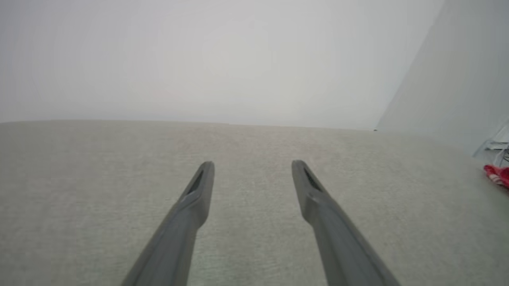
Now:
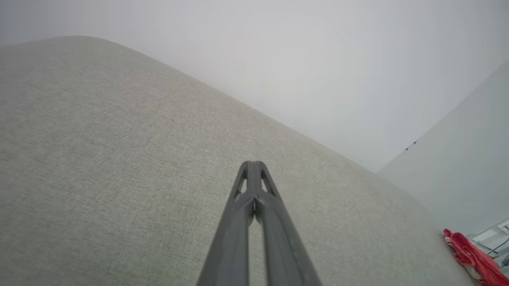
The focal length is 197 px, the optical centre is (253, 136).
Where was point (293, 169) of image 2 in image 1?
[287, 204]
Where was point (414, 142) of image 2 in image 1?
[404, 77]
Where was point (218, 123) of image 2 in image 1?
[152, 187]
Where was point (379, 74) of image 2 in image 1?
[339, 18]
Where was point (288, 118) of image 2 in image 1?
[259, 112]
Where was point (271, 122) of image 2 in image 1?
[237, 135]
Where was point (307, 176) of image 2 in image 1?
hidden
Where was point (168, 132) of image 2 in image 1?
[60, 263]
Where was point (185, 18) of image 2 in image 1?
[76, 50]
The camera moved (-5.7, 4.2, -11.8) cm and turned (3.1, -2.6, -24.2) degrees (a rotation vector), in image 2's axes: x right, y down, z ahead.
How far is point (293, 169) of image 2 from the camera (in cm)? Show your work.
Same point in image 1: (287, 204)
Lens distortion: small
With the camera's turn undone = (287, 204) rotated by (-3.1, 2.6, 24.2) degrees = (263, 226)
Disparity in y = 226 - 169 = 57 px
Pixels from centre = 226 - 136 = 90 px
Depth = (focal length · move down - pixels from centre · move ahead) / disparity = (197 · 4.2 - 90 · (-11.8)) / 57 = (827.4 - (-1062)) / 57 = 1889.4 / 57 = 33.1 cm
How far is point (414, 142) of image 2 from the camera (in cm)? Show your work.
Same point in image 1: (404, 77)
Lens distortion: small
With the camera's turn undone = (404, 77) rotated by (-3.1, 2.6, 24.2) degrees = (427, 157)
Disparity in y = 157 - 142 = 15 px
Pixels from centre = 157 - 136 = 21 px
Depth = (focal length · move down - pixels from centre · move ahead) / disparity = (197 · 4.2 - 21 · (-11.8)) / 15 = (827.4 - (-247.8)) / 15 = 1075.2 / 15 = 71.7 cm
